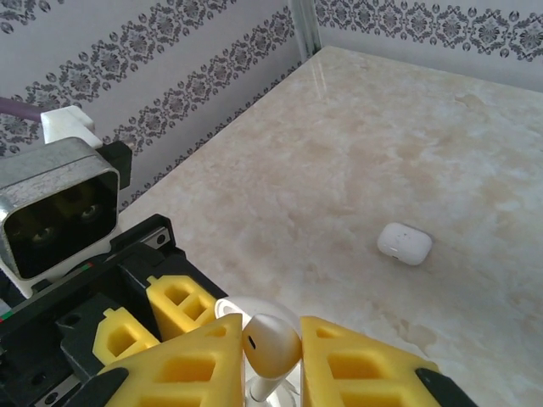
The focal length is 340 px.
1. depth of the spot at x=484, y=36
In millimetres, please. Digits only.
524
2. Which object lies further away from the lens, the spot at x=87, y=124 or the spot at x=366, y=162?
spot at x=366, y=162
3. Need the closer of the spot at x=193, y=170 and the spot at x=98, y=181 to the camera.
spot at x=98, y=181
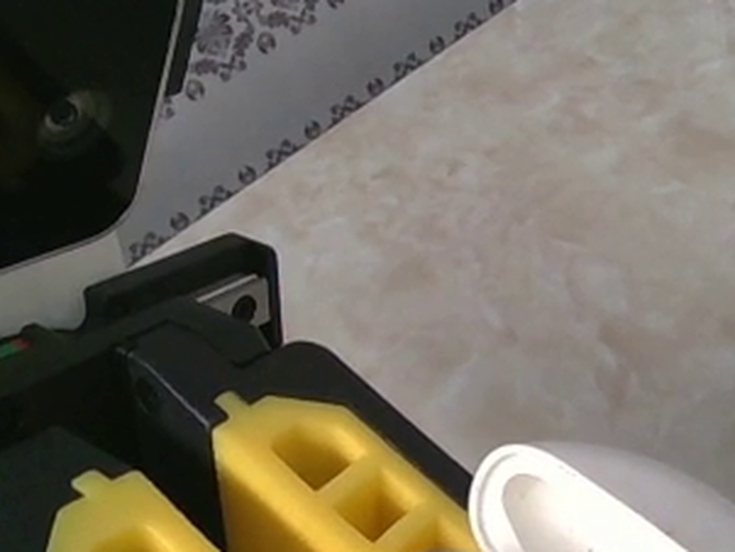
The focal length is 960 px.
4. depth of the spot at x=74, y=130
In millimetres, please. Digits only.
116
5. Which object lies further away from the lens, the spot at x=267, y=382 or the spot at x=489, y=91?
spot at x=489, y=91
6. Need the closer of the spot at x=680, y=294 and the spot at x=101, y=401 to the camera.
spot at x=101, y=401
